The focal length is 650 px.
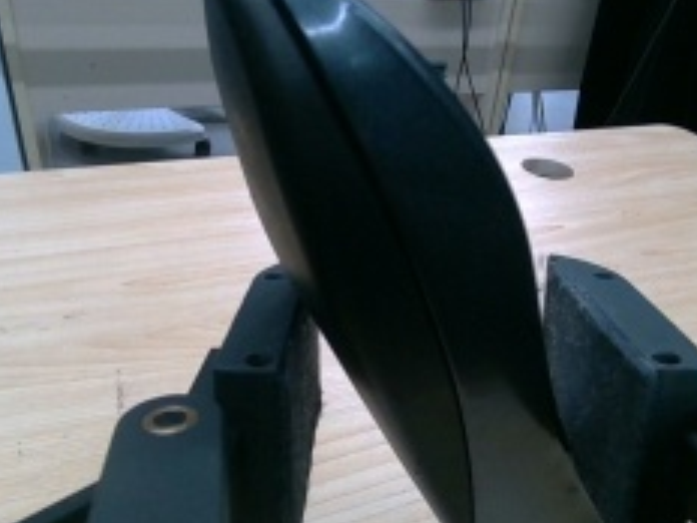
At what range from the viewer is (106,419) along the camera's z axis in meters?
0.306

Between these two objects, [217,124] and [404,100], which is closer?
[404,100]

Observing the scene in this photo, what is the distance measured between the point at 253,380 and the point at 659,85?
162.6cm

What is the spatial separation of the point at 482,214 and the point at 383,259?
0.037 feet

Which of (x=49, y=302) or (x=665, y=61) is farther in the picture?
(x=665, y=61)

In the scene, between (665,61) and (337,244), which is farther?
(665,61)

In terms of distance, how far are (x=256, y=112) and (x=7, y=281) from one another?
0.385m

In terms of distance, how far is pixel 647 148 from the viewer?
68.7cm

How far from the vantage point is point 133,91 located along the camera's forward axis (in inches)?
58.42

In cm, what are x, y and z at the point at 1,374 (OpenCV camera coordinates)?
(-17.3, 5.6, 32.7)

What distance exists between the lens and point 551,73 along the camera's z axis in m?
1.798

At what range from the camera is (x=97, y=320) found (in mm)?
370

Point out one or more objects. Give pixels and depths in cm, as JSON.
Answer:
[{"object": "stapler", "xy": [374, 214], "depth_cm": 6.5}]

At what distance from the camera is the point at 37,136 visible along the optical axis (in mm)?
1428

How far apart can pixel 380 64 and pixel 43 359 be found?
0.325 meters

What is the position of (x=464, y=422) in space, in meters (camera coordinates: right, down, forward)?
(0.013, 0.019, 0.075)

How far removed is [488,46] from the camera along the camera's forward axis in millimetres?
1674

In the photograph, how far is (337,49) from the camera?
0.202 ft
